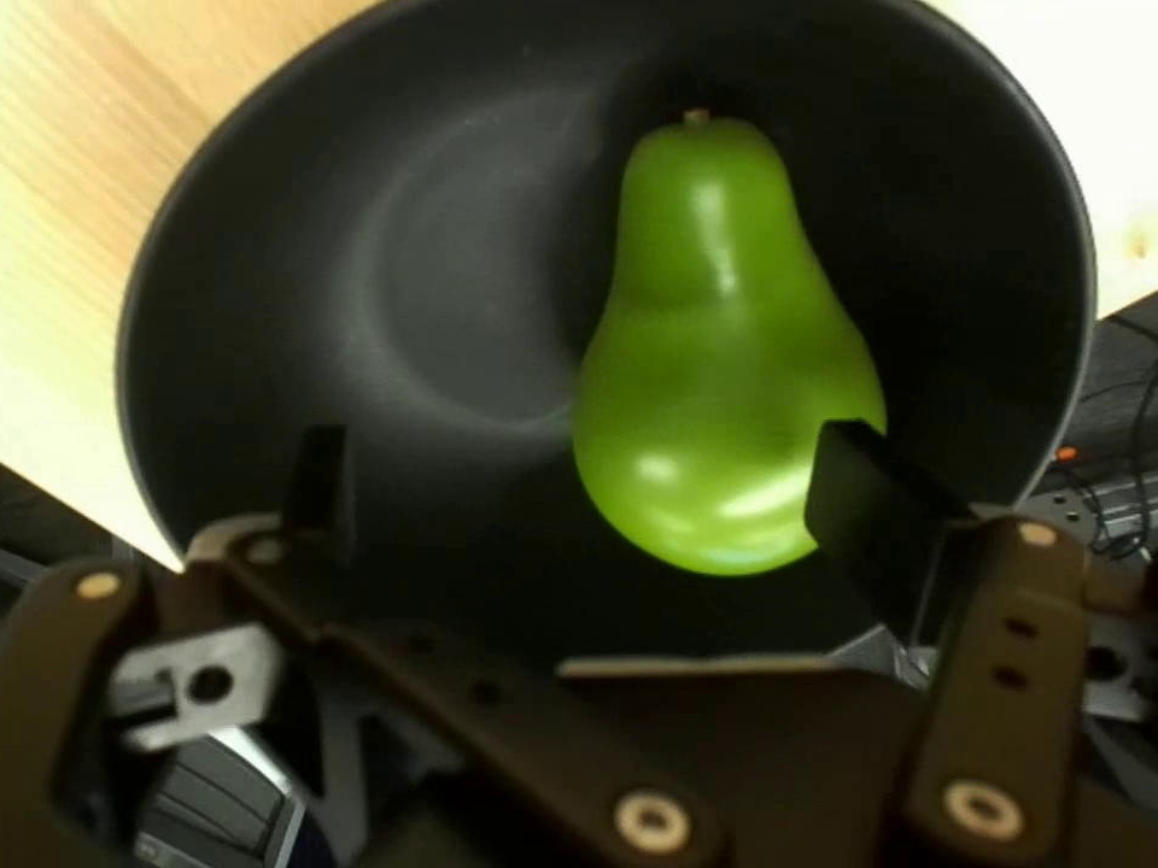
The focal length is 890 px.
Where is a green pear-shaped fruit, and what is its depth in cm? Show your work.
Location: (727, 363)
Edge pixels: (601, 320), (878, 381)
Size in the image = √((878 - 601)² + (381 - 320)²) = 284 px
Physical size ≈ 5.6 cm
Distance from the camera = focal length · physical size / size in the image = 890 · 5.6 / 284 = 17.5 cm
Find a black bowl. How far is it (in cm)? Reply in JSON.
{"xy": [368, 291], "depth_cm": 20.7}
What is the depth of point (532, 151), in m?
0.189
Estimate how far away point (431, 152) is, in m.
0.187
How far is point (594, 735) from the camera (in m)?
0.076
